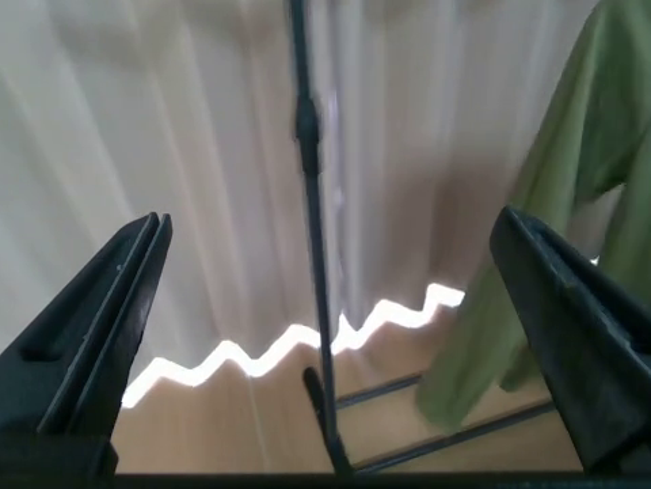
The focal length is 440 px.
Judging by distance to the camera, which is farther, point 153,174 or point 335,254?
point 335,254

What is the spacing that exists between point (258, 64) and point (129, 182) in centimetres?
27.7

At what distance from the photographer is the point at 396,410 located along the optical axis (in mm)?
1041

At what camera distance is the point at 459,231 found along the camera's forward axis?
1019 mm

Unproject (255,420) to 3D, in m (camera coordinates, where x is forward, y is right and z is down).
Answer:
(1.029, -0.165, 0.411)

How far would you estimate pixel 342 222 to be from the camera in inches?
35.27

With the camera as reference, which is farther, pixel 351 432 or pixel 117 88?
pixel 351 432

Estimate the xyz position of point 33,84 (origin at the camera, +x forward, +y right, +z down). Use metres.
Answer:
(0.549, -0.380, -0.208)

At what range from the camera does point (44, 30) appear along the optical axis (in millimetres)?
519

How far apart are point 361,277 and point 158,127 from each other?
0.568 metres

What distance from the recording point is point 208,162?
2.357ft

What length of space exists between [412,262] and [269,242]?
0.359 meters

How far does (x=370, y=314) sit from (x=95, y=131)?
2.536ft

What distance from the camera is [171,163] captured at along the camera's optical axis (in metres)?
0.692

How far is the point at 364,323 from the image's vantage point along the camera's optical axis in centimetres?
116.0

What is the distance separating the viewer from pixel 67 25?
20.76 inches

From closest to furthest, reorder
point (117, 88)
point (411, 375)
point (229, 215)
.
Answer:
1. point (117, 88)
2. point (229, 215)
3. point (411, 375)

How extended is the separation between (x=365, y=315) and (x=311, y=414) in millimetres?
275

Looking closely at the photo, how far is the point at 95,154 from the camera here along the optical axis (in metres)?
0.640

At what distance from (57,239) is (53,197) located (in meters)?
0.094

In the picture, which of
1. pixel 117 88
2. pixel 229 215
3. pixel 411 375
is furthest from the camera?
pixel 411 375

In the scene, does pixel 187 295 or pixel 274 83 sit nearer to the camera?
pixel 274 83

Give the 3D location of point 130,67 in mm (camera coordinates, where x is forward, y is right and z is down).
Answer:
(582, -264, -240)
